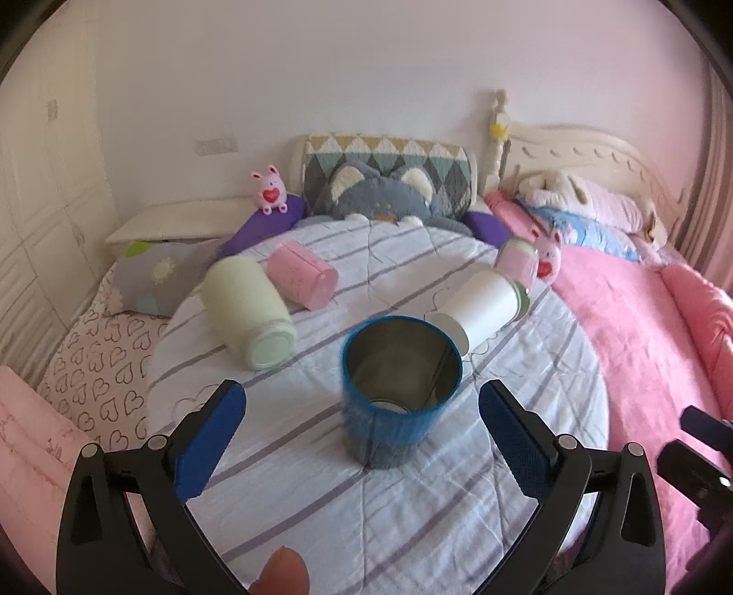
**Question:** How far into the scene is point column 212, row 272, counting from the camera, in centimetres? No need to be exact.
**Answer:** 26 centimetres

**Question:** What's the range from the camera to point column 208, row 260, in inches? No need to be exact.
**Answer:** 35 inches

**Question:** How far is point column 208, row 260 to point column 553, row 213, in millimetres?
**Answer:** 1305 millimetres

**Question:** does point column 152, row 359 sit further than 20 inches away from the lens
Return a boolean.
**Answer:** False

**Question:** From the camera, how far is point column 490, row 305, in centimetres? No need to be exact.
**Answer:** 26 centimetres

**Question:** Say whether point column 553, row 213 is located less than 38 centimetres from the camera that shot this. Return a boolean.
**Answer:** False

